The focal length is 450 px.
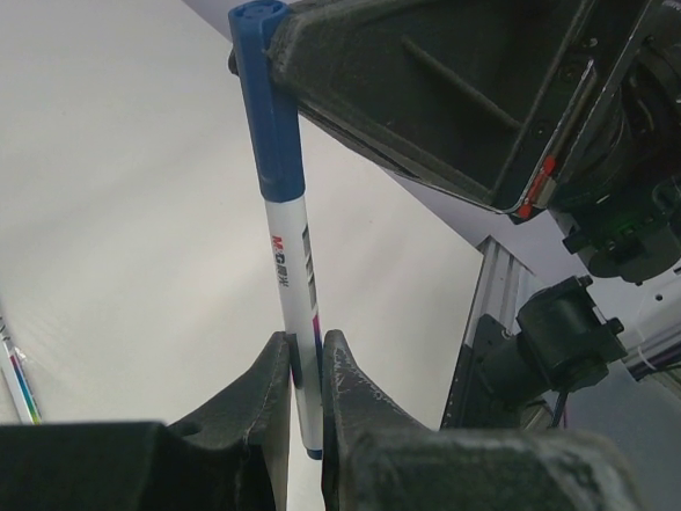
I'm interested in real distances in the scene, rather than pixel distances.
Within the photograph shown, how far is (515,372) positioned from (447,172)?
37.7cm

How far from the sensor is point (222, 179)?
472mm

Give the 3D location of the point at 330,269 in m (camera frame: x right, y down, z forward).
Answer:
(-0.010, 0.015, 0.475)

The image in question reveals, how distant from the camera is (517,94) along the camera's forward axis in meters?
0.132

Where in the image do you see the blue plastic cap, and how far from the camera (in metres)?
(269, 110), 0.096 metres

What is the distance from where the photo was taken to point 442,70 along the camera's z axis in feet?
0.378

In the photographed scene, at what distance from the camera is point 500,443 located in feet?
0.115

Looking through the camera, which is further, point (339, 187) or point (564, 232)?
point (339, 187)

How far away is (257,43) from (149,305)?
28.6 cm

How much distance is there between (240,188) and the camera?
478 mm

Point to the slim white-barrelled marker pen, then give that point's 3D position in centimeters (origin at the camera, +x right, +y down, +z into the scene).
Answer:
(295,261), at (-1.2, 0.2, 11.9)

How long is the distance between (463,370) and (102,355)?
1.167 feet

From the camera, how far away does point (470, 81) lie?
12.4 centimetres

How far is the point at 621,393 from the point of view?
0.658 meters

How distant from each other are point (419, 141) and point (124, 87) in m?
0.459

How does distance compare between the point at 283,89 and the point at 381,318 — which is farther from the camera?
the point at 381,318

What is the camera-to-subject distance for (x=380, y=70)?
0.106 metres

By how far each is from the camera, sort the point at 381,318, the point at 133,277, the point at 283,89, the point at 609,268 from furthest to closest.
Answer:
the point at 381,318 > the point at 133,277 > the point at 609,268 > the point at 283,89

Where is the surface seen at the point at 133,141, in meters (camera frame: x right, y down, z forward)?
(-0.200, -0.110, 0.433)
